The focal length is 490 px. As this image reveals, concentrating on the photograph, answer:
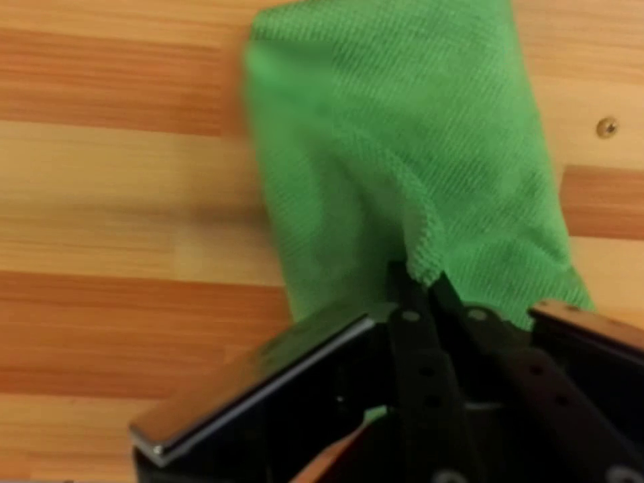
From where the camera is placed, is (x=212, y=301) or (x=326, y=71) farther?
(x=212, y=301)

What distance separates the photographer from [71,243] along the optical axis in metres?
0.205

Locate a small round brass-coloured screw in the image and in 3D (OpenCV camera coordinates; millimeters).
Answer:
[607,127], at (109, -44, 185)

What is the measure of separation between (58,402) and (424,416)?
0.210 m

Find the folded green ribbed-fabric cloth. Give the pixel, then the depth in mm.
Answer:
[449, 127], 168 mm

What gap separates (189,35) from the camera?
0.584ft

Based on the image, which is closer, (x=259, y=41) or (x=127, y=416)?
(x=259, y=41)

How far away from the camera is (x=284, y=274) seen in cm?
19.1

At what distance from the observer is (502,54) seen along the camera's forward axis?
164mm

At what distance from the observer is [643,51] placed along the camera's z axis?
0.174 m

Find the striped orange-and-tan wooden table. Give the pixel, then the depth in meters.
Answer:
[80,168], 0.195 meters

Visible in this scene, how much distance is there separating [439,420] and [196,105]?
5.88 inches

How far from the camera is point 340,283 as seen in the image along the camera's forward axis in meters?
0.183

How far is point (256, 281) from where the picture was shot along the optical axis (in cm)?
21.1

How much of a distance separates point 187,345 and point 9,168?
9.9 cm

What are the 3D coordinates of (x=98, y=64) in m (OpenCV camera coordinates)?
(-0.081, -0.064, 0.182)

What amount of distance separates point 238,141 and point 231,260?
5.0cm

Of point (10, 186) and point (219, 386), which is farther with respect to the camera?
point (10, 186)

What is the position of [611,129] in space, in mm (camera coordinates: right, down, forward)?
(111, -43, 185)

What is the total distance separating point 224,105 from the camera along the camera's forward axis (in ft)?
0.614
